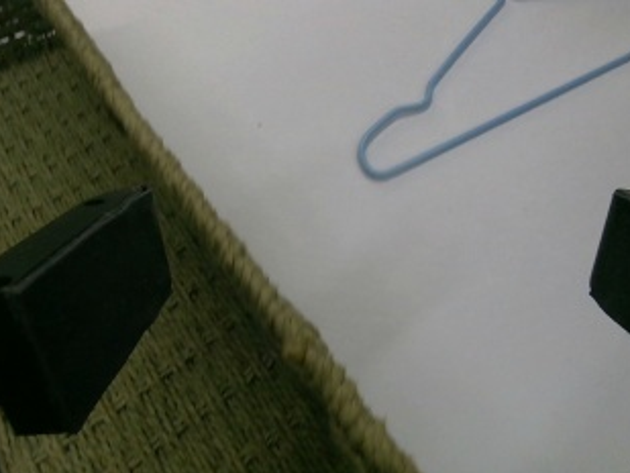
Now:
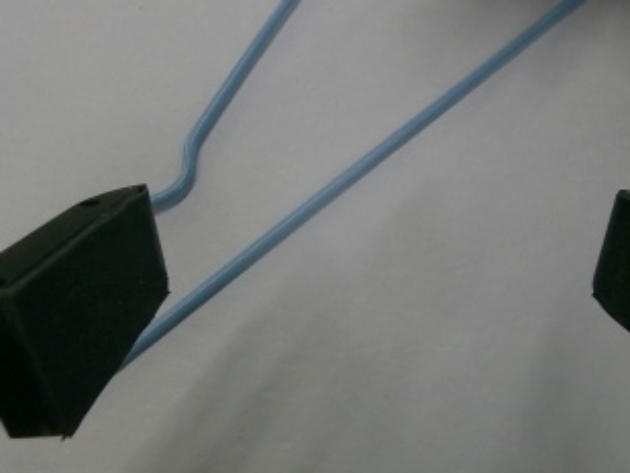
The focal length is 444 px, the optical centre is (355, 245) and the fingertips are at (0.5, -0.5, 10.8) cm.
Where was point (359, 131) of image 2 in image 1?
[521, 91]
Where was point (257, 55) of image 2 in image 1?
[467, 46]
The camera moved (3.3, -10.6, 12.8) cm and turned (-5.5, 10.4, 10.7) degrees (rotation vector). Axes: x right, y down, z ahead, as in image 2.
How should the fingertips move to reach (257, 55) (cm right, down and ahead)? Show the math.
In image 1: (467, 46)
Lens distortion: small
With the camera's turn undone = (467, 46) rotated by (5.5, -10.4, -10.7) degrees = (344, -13)
Parallax in x = 344 - 257 = 87 px
Pixels from centre = 344 - 355 = -11 px
Depth = (focal length * move right - pixels from centre * move ahead) / parallax = (444 * 3.3 - (-11) * 12.8) / 87 = (1465.2 - (-140.8)) / 87 = 1606 / 87 = 18.5 cm
Right of the camera = (x - centre x) * depth / focal length = (257 - 355) * 18.5 / 444 = -4.1 cm
Down from the camera = (y - centre y) * depth / focal length = (55 - 245) * 18.5 / 444 = -7.9 cm
Offset = (right, down, depth) - fingertips = (-4.1, -7.9, 18.5) - (0.5, -0.5, 10.8) = (-4.6, -7.4, 7.7) cm
Between the fingers? no
